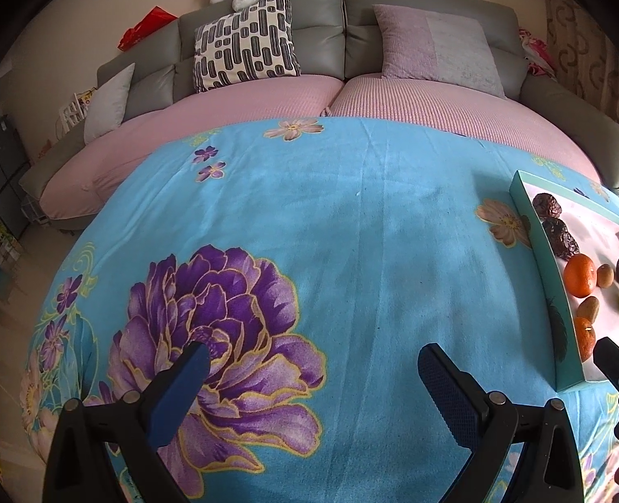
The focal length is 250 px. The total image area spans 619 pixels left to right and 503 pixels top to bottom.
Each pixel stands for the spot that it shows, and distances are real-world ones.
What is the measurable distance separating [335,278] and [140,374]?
0.162m

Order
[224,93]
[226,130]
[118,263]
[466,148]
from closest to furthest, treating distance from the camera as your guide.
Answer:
1. [118,263]
2. [466,148]
3. [226,130]
4. [224,93]

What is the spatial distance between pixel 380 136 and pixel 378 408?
31.9 cm

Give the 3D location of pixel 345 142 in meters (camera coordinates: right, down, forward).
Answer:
(0.047, -0.143, 0.303)

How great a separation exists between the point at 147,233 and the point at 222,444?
221 millimetres

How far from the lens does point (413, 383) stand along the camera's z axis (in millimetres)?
120

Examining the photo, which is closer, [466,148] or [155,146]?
[466,148]

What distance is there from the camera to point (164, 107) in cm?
91.5

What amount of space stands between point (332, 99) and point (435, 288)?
63.7 cm

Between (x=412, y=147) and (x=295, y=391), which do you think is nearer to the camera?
(x=295, y=391)

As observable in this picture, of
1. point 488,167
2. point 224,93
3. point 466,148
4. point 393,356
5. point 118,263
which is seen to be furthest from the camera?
point 224,93

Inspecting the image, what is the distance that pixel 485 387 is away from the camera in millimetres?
108

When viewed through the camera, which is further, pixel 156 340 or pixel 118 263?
pixel 118 263

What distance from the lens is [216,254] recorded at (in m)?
0.200

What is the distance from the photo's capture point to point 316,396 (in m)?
0.125

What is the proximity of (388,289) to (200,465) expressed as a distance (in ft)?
0.551

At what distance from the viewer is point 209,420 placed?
116 mm

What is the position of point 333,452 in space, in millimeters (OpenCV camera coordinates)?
(13, 106, 101)

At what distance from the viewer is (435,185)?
0.237 metres

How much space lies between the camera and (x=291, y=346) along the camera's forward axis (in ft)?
0.477

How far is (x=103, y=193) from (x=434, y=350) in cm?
93.7

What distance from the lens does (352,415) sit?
11.5 centimetres

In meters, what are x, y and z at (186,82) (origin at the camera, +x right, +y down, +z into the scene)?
(-0.555, -0.779, 0.846)
